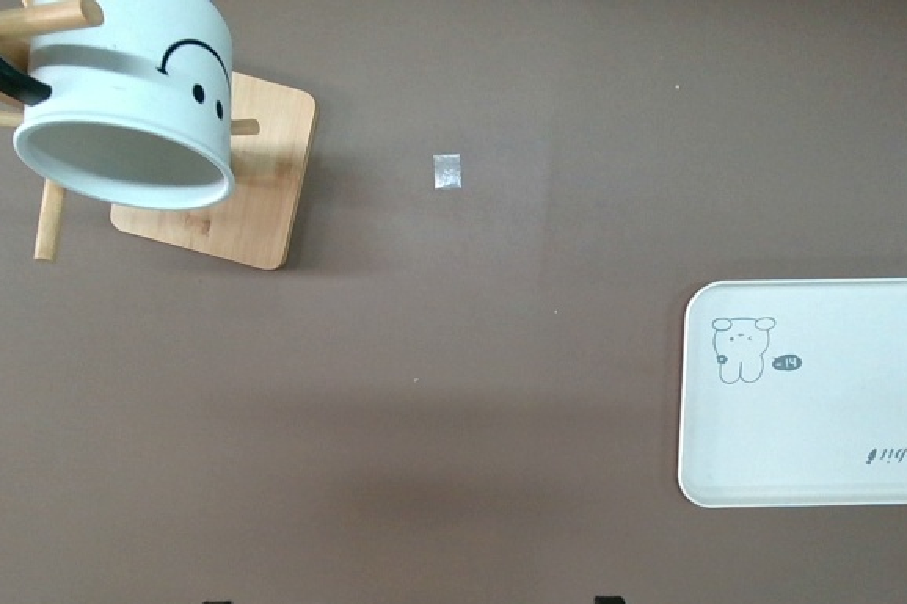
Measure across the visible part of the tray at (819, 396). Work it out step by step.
True size ≈ 21.7 cm
Edge pixels: (815, 281), (815, 504)
Size in the image = 504 − 281 = 223 px
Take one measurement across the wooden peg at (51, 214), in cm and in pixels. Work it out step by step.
True size ≈ 4.0 cm
Edge pixels: (44, 259), (56, 185)
Size in the image = √((56 − 44)² + (259 − 185)²) = 75 px
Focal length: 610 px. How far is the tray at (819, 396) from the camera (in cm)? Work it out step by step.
Depth = focal length × true size ÷ size in the image = 610 × 21.7 ÷ 223 = 59.4 cm
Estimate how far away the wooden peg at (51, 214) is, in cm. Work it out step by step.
Depth = focal length × true size ÷ size in the image = 610 × 4.0 ÷ 75 = 32.5 cm
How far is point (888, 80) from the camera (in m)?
0.531
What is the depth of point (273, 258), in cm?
55.2
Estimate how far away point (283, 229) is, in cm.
54.8
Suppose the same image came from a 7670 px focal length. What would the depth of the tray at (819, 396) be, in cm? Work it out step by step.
Depth = focal length × true size ÷ size in the image = 7670 × 21.7 ÷ 223 = 746.4 cm
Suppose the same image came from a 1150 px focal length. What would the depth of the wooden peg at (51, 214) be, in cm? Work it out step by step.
Depth = focal length × true size ÷ size in the image = 1150 × 4.0 ÷ 75 = 61.3 cm
